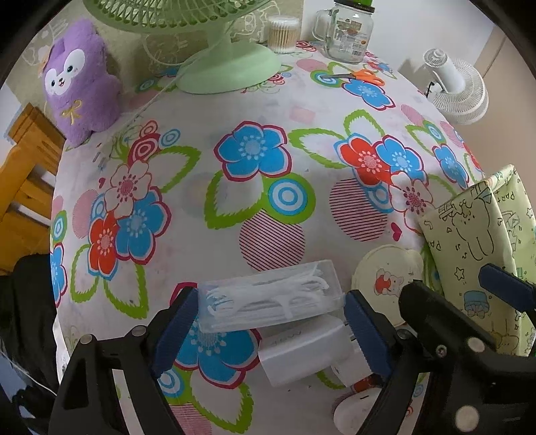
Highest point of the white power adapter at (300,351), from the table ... 4.5 centimeters
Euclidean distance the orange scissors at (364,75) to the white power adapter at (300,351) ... 41.6 centimeters
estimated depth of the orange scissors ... 25.9 centimeters
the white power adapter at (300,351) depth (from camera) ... 10.7 centimeters
